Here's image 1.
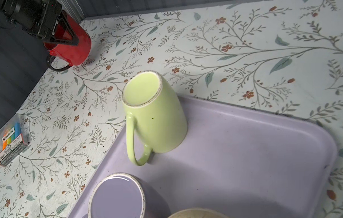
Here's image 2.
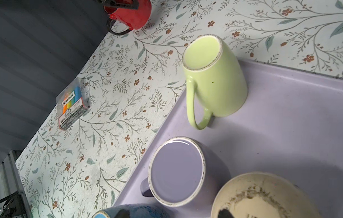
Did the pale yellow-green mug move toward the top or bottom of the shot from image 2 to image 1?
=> bottom
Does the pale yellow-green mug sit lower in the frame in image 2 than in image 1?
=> no
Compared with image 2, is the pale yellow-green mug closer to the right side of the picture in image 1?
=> no
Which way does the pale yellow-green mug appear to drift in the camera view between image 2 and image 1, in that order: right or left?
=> left
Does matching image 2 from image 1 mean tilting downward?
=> yes
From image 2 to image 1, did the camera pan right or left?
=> right
